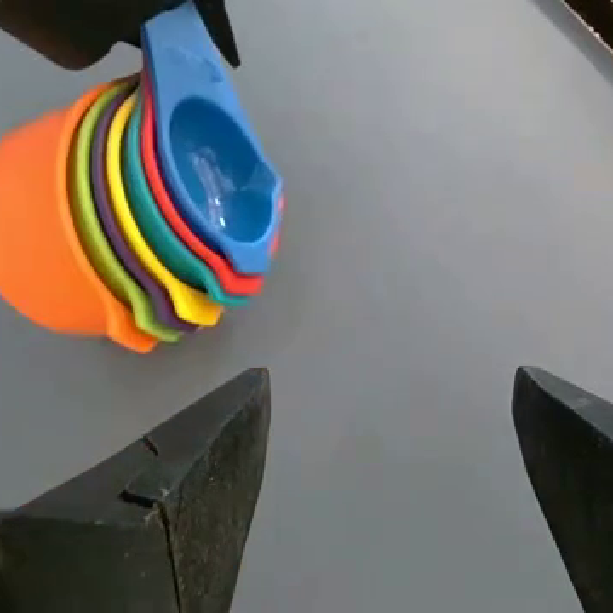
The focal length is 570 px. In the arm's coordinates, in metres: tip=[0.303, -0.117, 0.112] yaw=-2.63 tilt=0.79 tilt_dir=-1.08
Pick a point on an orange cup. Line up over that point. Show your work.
Orange cup: pixel (33, 256)
Spot straight below the gripper: (380, 479)
Error right in the image: about -0.096 m
Error up in the image: about 0.046 m
Image right, in the arm's axes = (cos(yaw), sin(yaw)) = (cos(-2.63), sin(-2.63)) = (-0.872, -0.490)
Image up, in the arm's axes = (-sin(yaw), cos(yaw)) = (0.490, -0.872)
Move = error right * image right + error up * image up = -0.096 * (-0.872, -0.490) + 0.046 * (0.490, -0.872) = (0.106, 0.007) m
Goal = tip + move = (0.303, -0.117) + (0.106, 0.007) = (0.409, -0.110) m
Length of the move = sqrt(0.106^2 + 0.007^2) = 0.106 m
Already lined up (within 0.02 m)? 0.106 >= 0.02, so no
